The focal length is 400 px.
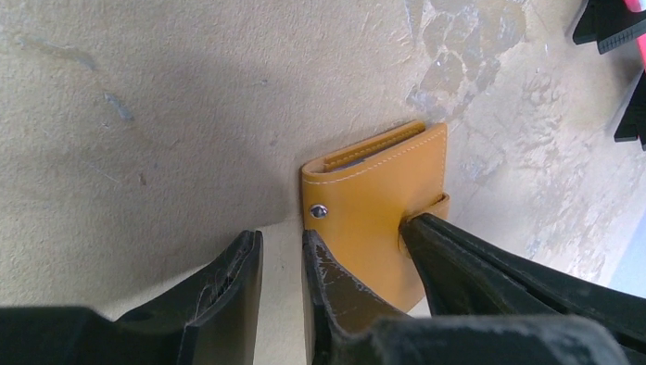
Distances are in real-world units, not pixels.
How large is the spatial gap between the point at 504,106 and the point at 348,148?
0.119 metres

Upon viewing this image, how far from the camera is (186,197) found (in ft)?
0.419

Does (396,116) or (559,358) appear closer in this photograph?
(559,358)

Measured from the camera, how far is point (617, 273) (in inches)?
24.29

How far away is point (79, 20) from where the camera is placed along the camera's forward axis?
0.091 metres

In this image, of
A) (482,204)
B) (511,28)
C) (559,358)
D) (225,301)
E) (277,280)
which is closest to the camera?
(559,358)

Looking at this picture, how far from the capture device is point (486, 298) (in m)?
0.140

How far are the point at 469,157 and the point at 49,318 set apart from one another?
0.224 meters

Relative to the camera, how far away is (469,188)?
0.792ft

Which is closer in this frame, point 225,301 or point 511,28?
point 225,301

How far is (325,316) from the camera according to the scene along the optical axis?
7.3 cm

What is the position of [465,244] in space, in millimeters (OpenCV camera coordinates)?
(57, 24, 162)

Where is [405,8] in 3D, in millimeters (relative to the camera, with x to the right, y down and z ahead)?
(32, -68, 155)

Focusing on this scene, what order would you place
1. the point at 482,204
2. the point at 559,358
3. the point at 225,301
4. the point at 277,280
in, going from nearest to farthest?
the point at 559,358, the point at 225,301, the point at 277,280, the point at 482,204

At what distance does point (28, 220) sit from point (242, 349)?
66 mm

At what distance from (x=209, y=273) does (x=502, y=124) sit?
0.661 ft

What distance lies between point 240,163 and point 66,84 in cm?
5.7

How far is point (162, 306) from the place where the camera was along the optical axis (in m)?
0.075

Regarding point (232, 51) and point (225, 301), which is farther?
point (232, 51)

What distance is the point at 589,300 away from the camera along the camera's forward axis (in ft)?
0.438

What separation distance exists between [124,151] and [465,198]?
19.5 centimetres

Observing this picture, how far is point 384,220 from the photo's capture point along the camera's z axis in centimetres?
18.0

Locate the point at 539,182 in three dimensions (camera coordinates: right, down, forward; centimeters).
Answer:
(16.2, 0.0, 30.5)
